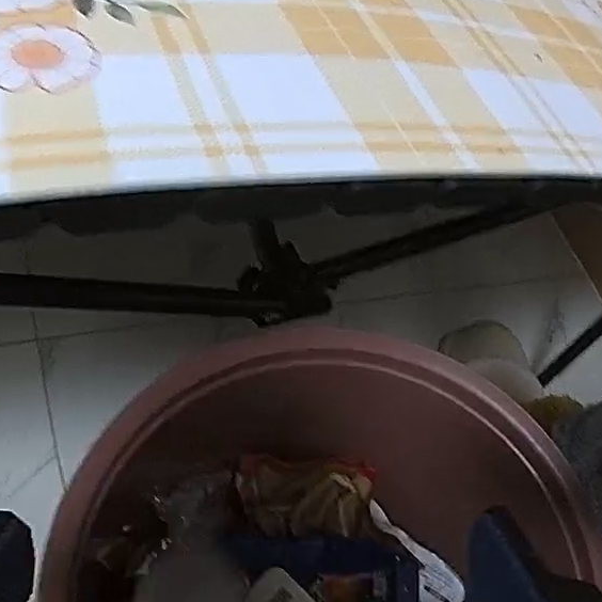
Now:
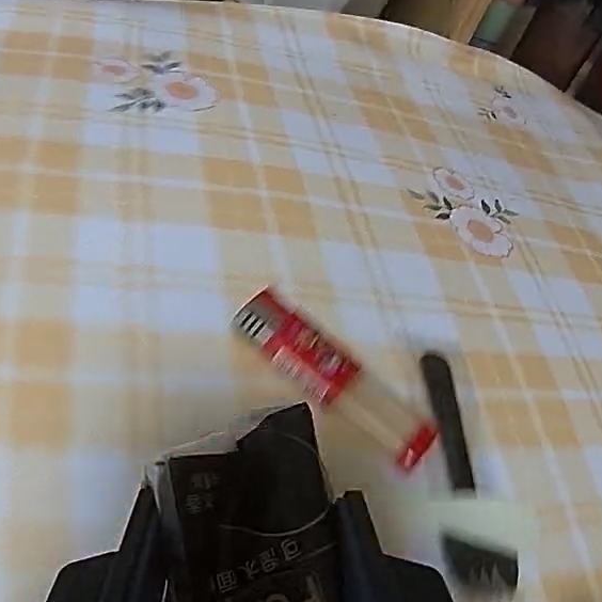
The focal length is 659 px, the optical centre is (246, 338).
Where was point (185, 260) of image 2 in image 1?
out of view
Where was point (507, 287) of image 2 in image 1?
out of view
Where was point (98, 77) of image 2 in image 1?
out of view
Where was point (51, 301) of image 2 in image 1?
out of view
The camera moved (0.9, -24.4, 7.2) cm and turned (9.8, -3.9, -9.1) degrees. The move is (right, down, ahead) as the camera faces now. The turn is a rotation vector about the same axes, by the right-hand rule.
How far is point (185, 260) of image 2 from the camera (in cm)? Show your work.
Same point in image 1: out of view, so can't triangulate
Estimated depth: about 25.5 cm
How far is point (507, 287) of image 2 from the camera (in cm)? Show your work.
Same point in image 1: out of view, so can't triangulate
Estimated depth: about 30.9 cm
